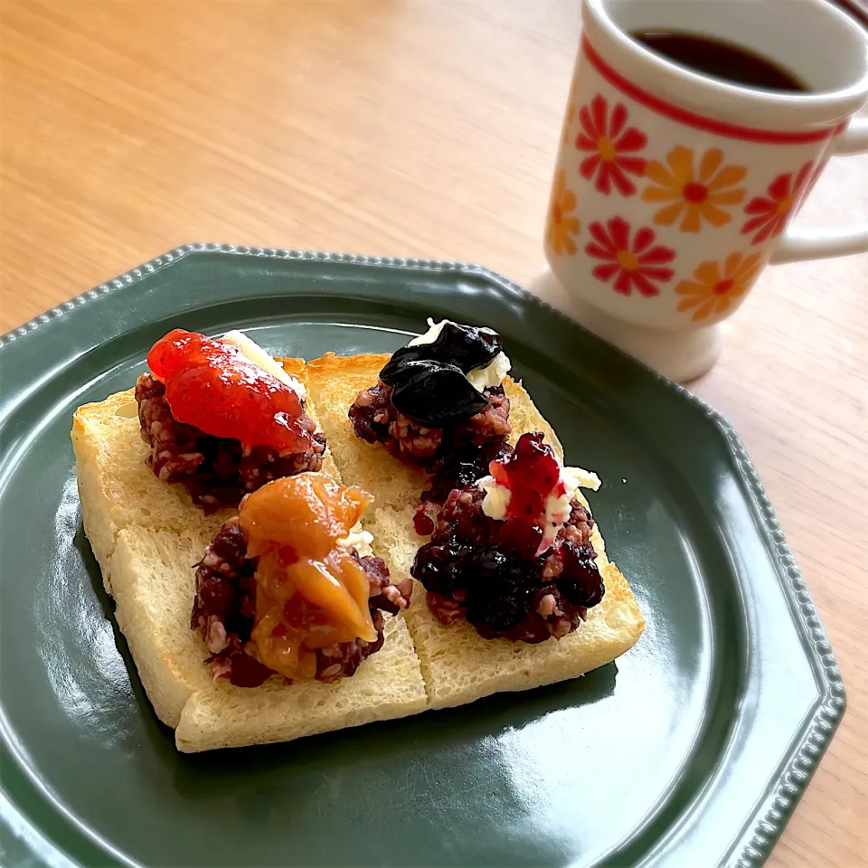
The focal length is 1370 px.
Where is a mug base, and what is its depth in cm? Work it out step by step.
Location: (640, 338)
Opposite edges: (530, 287), (712, 365)
Span in the image = sqrt((712 - 530)^2 + (365 - 287)^2) = 198 px
Real span: about 6.1 cm
Depth = focal length * real span / span in the image = 1370 * 6.1 / 198 = 42.2 cm
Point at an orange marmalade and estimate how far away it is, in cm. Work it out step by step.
Location: (306, 570)
Opposite edges: (302, 473), (307, 679)
Span in the image = sqrt((307 - 302)^2 + (679 - 473)^2) = 206 px
Real span: about 4.6 cm
Depth = focal length * real span / span in the image = 1370 * 4.6 / 206 = 30.6 cm
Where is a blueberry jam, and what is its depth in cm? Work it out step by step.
Location: (506, 576)
Opposite edges: (418, 552), (602, 596)
Span in the image = sqrt((602 - 418)^2 + (596 - 552)^2) = 189 px
Real span: about 4.5 cm
Depth = focal length * real span / span in the image = 1370 * 4.5 / 189 = 32.6 cm
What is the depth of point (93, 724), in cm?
31.5
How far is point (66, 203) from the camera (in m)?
0.435
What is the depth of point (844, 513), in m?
0.401
